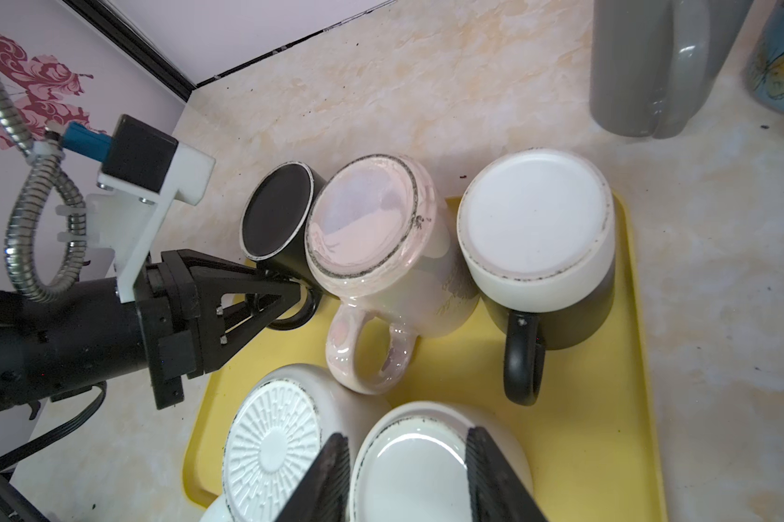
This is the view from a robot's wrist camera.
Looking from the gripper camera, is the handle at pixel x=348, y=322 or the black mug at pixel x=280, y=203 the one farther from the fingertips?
black mug
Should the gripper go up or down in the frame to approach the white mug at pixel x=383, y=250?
up
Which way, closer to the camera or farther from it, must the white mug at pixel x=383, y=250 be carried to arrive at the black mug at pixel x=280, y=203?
farther
